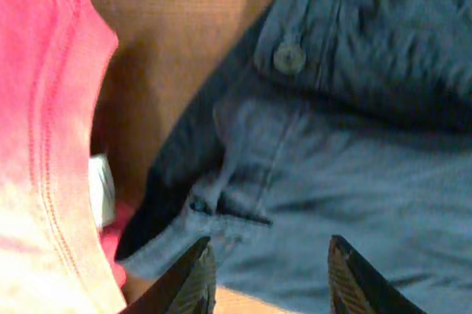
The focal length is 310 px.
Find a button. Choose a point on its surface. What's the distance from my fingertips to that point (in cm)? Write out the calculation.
Where the fingertips would meet: at (271, 252), depth ≈ 9.5 cm
Button: at (289, 57), depth ≈ 18.3 cm
Forward = object depth - fingertip depth = 18.3 - 9.5 = 8.8 cm
Right of the fingertips ≈ 1.0 cm
Down from the fingertips ≈ -8.3 cm
Straight-line distance = sqrt(forward^2 + right^2 + down^2) = sqrt(8.8^2 + 1.0^2 + (-8.3)^2) = 12.1 cm
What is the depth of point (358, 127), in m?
0.190
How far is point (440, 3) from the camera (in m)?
0.187
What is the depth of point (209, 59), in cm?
18.0
